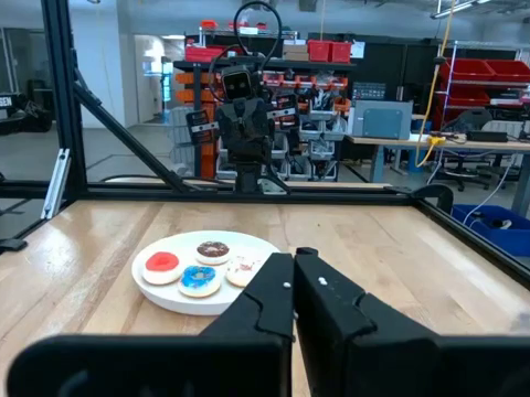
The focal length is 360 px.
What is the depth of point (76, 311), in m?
0.392
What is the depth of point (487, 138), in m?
2.388
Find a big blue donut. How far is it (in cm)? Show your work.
Position in the image: (200, 275)
Opposite edges: (182, 277), (214, 277)
Size in pixels = 214 - 182 = 32 px
True size: about 3.9 cm
Depth = focal length * true size / size in pixels = 360 * 3.9 / 32 = 43.9 cm
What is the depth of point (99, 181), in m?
0.863
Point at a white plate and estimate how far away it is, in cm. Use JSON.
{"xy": [180, 244], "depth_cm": 51.7}
